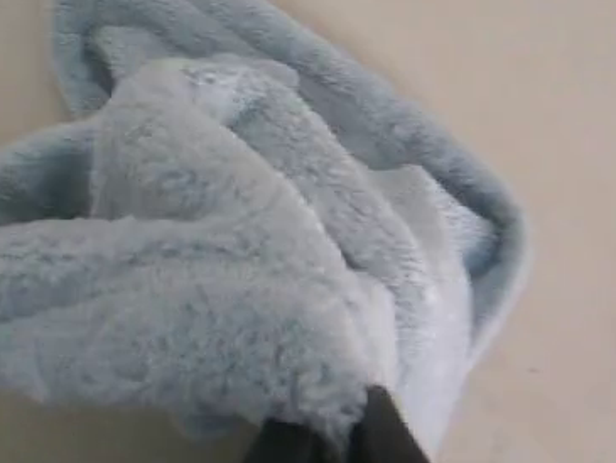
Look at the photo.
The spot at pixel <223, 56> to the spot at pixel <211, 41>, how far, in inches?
0.3

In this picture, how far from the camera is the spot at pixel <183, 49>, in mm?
334

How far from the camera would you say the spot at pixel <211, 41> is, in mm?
336

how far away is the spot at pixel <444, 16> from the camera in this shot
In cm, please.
38.7

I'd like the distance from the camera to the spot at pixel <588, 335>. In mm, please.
373

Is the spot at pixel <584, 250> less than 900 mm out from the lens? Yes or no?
yes

